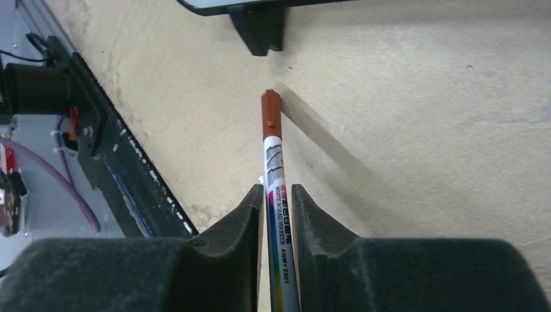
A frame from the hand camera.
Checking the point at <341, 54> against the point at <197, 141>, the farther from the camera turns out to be the point at <197, 141>.
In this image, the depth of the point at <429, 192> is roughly 139 mm.
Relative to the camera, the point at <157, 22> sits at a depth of 261 mm.
